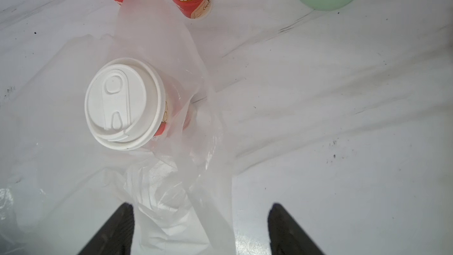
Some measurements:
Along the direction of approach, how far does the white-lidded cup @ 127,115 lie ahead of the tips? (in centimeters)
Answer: 11.1 cm
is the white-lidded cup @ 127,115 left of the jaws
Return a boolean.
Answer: true
